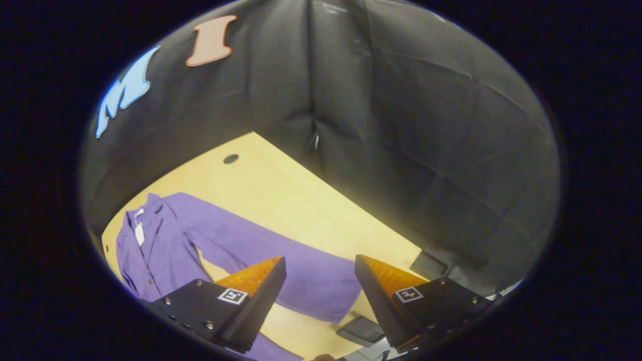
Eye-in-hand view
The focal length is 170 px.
What's the distance to the surface at (272, 232) from the camera position in inches? Roughly 10.5 inches from the viewpoint.
Determine the distance from the surface at (254, 184) to the surface at (229, 132). I need it in inches. Close to 13.5 inches.
For this image, determine the depth of the surface at (254, 184). I need it in inches. The camera is 14.2 inches from the surface at (254, 184).
The surface at (229, 132) — depth in inches? Estimated at 20.6 inches.
Need depth of the surface at (429, 149) from the camera. I need it in inches. It's 14.8 inches away.
what depth is the surface at (414, 111) at
I need it in inches. 13.8 inches, roughly.
How far off is the surface at (450, 157) from whoever took this picture in inches? Estimated at 13.2 inches.
The surface at (336, 203) is how far from the camera in inches? That's 12.6 inches.
